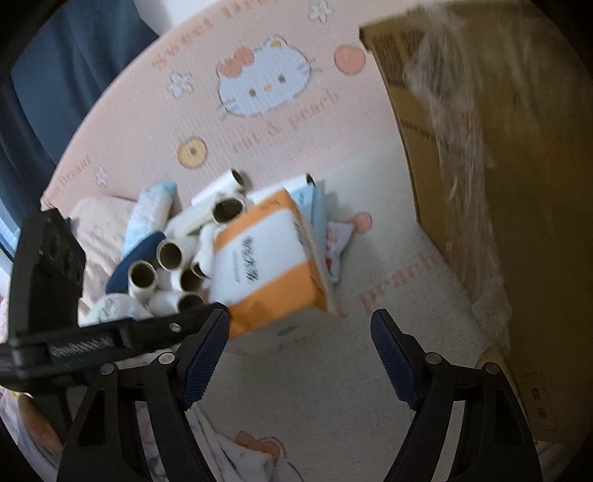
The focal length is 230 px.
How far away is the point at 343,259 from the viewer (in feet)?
0.830

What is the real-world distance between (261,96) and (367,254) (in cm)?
36.5

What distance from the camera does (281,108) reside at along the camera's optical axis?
38.9 centimetres

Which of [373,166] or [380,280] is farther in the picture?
[373,166]

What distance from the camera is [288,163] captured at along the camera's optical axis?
1.404 ft

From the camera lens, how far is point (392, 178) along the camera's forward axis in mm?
311

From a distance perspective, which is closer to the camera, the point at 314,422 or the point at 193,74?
the point at 314,422

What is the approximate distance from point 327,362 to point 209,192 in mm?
366

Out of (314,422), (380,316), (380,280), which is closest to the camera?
(380,316)

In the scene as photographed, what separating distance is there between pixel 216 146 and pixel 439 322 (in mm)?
455

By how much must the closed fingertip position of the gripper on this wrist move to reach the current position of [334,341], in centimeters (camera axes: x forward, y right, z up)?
(7.2, 3.5, -4.9)

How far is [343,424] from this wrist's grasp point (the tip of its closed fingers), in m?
0.116

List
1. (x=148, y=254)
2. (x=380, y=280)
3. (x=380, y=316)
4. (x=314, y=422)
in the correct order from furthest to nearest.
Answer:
(x=148, y=254) > (x=380, y=280) > (x=314, y=422) > (x=380, y=316)

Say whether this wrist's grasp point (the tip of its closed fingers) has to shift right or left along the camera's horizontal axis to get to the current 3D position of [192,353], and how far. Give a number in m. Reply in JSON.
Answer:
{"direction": "left", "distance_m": 0.041}

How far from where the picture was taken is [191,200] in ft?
1.422

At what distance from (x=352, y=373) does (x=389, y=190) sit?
0.243m

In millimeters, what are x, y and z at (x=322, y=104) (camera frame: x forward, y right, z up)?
(393, 54, 296)

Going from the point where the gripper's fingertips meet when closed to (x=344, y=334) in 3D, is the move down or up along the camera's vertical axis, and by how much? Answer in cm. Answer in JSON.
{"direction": "down", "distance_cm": 4.3}

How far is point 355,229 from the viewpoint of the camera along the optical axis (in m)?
0.276

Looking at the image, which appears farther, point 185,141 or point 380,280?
point 185,141

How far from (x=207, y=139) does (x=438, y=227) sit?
0.422 m

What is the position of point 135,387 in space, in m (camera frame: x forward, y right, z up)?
(0.054, -0.057, -0.049)

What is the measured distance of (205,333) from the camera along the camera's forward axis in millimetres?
89

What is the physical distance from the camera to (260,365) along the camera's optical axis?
21.7cm

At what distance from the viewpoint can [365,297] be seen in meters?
0.214

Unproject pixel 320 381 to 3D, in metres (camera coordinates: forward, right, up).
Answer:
(0.181, 0.022, -0.118)

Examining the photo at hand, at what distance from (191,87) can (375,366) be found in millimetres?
533
